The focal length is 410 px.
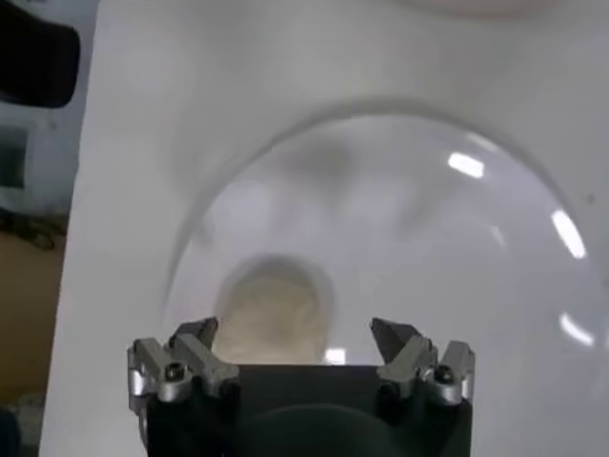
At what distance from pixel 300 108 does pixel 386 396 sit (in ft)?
0.748

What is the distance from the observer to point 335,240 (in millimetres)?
309

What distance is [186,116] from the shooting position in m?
0.306

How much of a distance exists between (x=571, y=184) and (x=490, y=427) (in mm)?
199

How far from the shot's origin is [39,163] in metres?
0.768

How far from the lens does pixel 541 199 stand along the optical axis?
307 mm

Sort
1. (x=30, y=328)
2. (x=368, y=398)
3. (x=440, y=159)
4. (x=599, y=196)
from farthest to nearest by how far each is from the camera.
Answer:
1. (x=30, y=328)
2. (x=599, y=196)
3. (x=440, y=159)
4. (x=368, y=398)

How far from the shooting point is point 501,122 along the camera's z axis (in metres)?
0.331

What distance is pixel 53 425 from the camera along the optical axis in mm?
286

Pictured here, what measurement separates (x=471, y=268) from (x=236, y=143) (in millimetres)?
204

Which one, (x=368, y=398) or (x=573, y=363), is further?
(x=573, y=363)

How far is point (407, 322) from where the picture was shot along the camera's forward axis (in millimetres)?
313

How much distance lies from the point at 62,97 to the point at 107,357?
668 millimetres

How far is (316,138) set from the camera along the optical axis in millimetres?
292

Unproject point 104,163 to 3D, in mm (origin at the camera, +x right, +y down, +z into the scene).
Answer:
(-152, -50, 299)

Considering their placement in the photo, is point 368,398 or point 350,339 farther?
point 350,339

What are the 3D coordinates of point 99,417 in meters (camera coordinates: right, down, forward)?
(-0.152, 0.141, 0.289)

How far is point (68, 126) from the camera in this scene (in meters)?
0.763

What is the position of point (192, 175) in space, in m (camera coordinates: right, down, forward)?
(-0.085, -0.040, 0.305)

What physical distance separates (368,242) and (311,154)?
7.9cm

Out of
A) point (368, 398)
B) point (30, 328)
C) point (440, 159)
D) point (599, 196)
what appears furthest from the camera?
point (30, 328)

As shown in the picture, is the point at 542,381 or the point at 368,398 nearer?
the point at 368,398

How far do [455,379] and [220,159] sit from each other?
0.734ft
